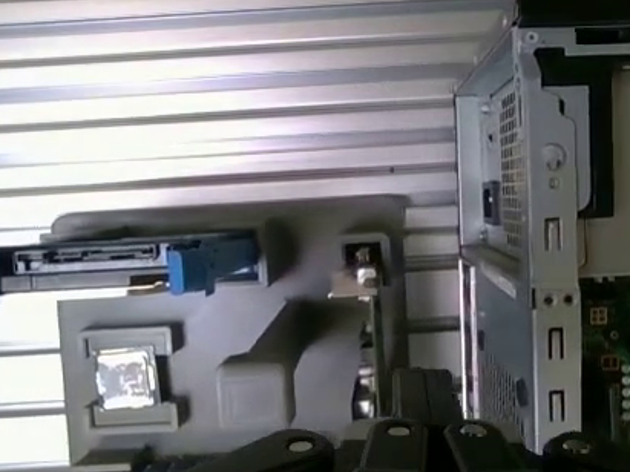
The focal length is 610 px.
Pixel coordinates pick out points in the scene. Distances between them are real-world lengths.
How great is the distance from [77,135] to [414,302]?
0.773ft

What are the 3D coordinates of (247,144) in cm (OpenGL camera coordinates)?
(-4.1, 5.7, -38.2)

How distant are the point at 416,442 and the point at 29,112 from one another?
36.3 centimetres

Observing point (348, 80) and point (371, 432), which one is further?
point (348, 80)

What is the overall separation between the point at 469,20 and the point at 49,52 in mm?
262

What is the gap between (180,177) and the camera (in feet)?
1.273

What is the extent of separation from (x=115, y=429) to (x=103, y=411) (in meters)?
0.013

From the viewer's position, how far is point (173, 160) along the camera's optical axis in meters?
0.388

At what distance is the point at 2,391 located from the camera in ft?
1.340

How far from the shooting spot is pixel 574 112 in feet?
0.654

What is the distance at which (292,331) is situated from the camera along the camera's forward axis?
1.076 ft

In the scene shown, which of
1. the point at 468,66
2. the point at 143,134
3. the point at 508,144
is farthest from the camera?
the point at 143,134

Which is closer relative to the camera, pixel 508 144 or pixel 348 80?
pixel 508 144

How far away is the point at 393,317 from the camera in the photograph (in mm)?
378

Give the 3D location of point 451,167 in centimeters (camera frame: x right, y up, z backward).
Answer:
(8.5, 4.2, -37.1)

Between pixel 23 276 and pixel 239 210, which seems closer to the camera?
pixel 23 276

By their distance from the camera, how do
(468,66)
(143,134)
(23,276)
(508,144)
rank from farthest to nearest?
(143,134) > (468,66) > (508,144) > (23,276)

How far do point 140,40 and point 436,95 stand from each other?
0.187 m

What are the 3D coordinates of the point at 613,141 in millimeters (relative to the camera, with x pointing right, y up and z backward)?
(110, 35, -211)

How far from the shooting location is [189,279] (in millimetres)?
226

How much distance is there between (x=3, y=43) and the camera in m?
0.394

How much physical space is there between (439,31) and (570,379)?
24.0cm

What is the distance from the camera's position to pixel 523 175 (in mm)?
205
